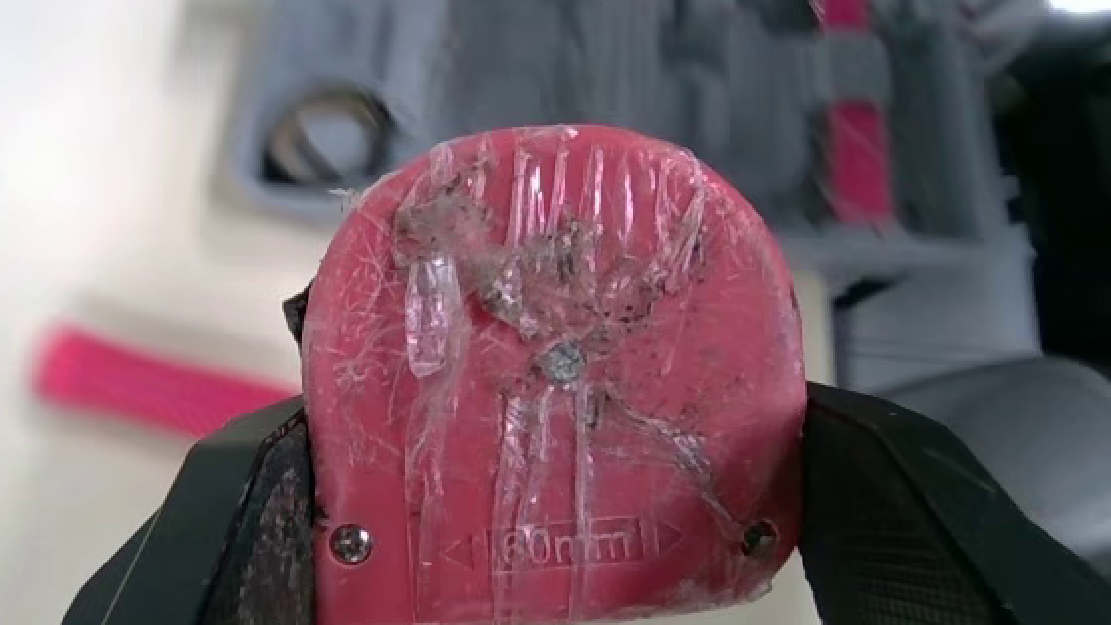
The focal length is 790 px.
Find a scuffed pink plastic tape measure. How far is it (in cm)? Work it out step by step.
Pixel: (558, 387)
Edge pixels: (306, 392), (801, 362)
Apparent size = sqrt((801 - 306)^2 + (392 - 362)^2) = 496 px
Actual size: about 5.8 cm
Depth = focal length * actual size / apparent size = 790 * 5.8 / 496 = 9.2 cm
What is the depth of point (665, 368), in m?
0.09
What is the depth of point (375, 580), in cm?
8.9
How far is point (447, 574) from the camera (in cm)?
9.0
